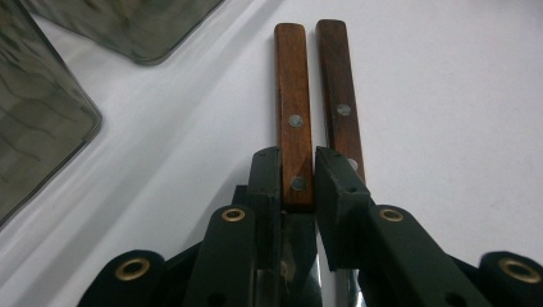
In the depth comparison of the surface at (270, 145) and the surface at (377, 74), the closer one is the surface at (270, 145).
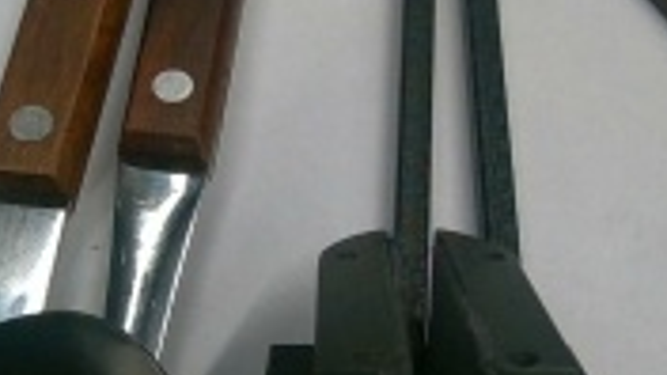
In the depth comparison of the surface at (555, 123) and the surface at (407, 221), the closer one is the surface at (407, 221).
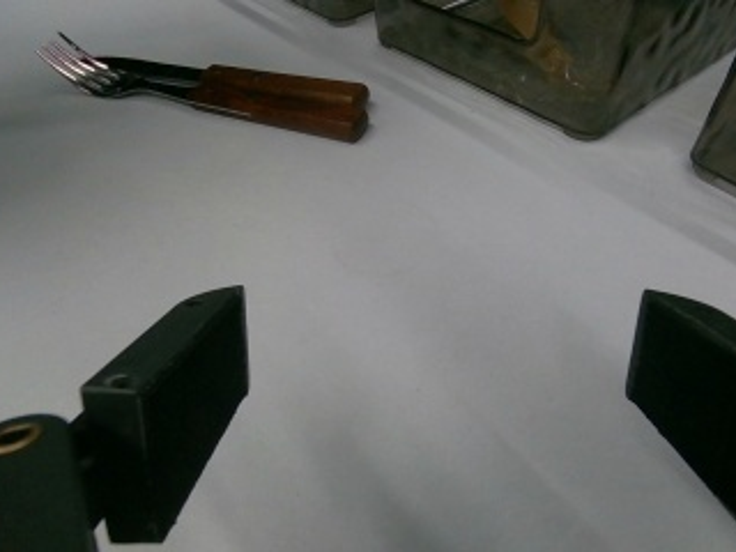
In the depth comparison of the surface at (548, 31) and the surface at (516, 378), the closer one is the surface at (516, 378).
